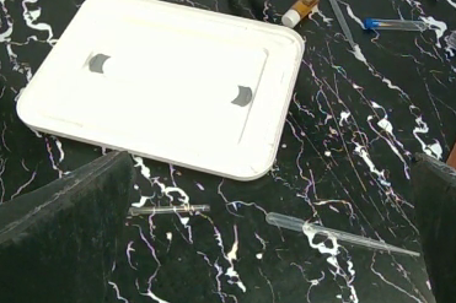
Operator: A list of the two items meant to run from right to left was accidentally written left to right. Which item heads that mistaken list, the orange-capped vial or the white lid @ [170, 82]?
Robot: The white lid.
Operator: A caption banner slides in from one edge of the photo. From which edge, top or bottom, must it come to cover the orange-capped vial before the white lid?
Robot: Top.
Operator: If you pan a magnifier downward starting at the photo's top edge, which of the white lid or the orange-capped vial does it pass over first?
Robot: The orange-capped vial.
Operator: Moving the white lid only sideways to close the gap with the orange-capped vial, does it go left or right?
Robot: Right.
